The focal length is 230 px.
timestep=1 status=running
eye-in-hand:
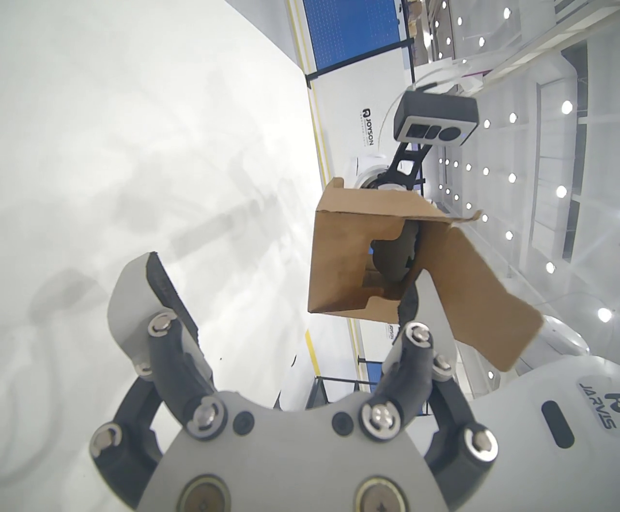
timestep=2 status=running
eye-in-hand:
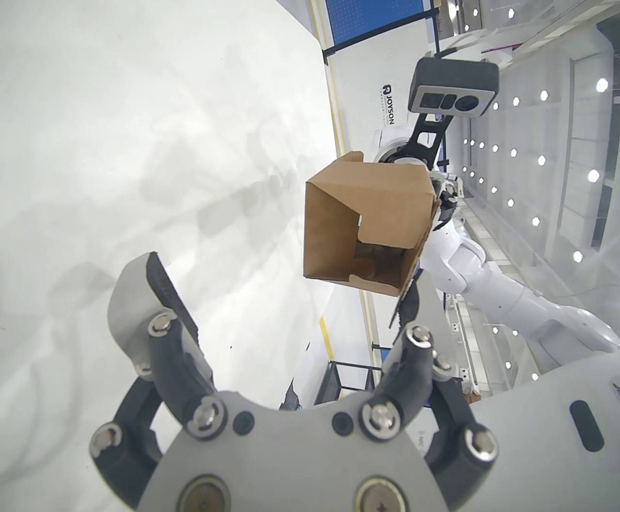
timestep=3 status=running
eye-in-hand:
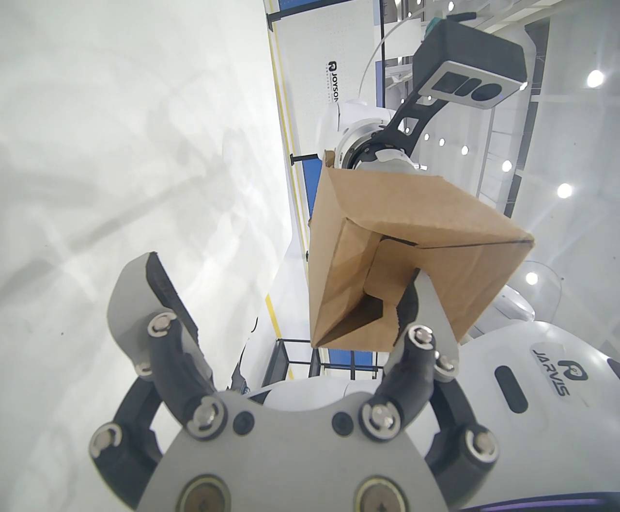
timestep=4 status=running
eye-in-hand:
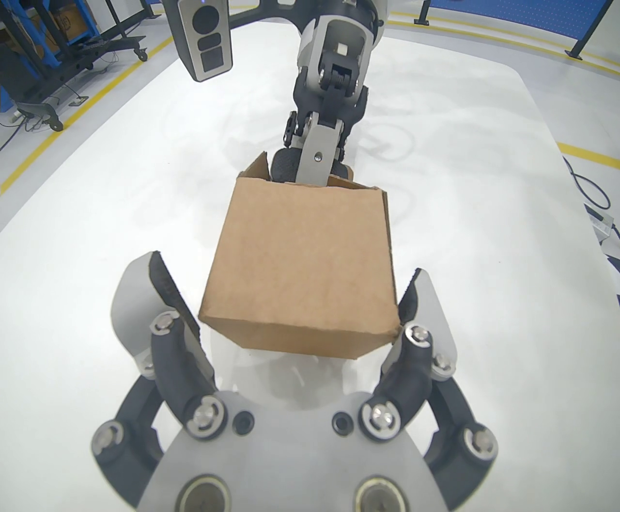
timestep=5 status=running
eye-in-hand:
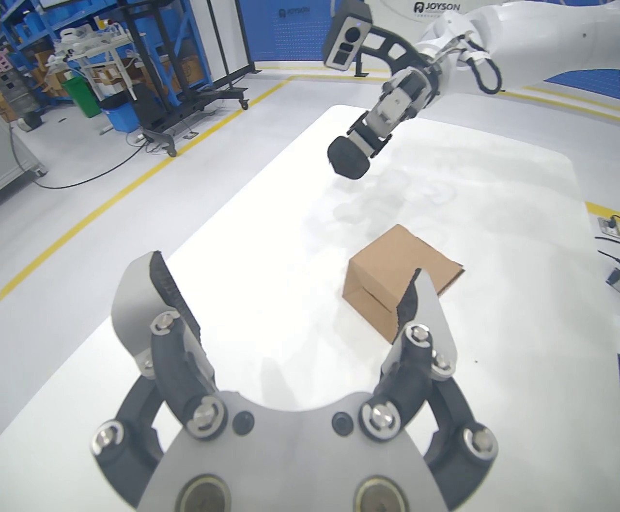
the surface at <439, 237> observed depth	0.35 meters
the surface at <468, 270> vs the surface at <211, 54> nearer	the surface at <468, 270>
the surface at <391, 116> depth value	0.25 meters
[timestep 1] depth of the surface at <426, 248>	0.16 meters
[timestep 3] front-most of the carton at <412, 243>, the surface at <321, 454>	the surface at <321, 454>
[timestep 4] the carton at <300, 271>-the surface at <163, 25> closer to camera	the carton at <300, 271>
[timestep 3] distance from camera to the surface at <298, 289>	3.11 meters
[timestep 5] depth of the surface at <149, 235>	1.32 meters
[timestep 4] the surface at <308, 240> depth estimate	0.11 meters
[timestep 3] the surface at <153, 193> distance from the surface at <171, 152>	0.05 meters
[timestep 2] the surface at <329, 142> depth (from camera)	0.61 meters
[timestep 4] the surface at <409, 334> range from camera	0.08 meters
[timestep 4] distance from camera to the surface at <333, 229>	0.11 meters
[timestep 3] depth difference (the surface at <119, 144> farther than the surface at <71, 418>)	0.04 meters
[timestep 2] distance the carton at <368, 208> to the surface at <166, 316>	0.12 meters
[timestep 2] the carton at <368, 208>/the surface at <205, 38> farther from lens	the surface at <205, 38>
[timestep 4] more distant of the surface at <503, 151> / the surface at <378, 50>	the surface at <378, 50>
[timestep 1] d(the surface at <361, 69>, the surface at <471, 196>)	4.84 meters
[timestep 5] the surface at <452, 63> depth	0.27 meters
